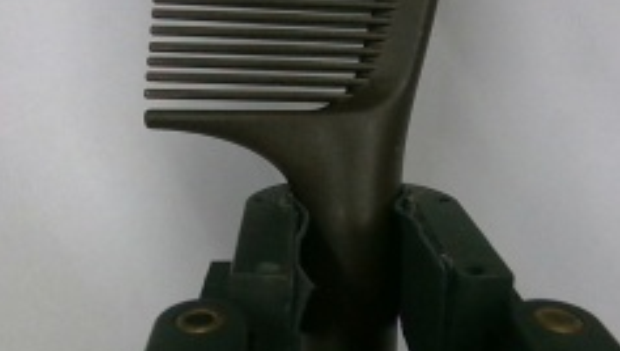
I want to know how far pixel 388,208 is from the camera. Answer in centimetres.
around 9.7 cm
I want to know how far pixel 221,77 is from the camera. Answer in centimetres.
around 9.8 cm
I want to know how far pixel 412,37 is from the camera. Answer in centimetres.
around 9.8 cm
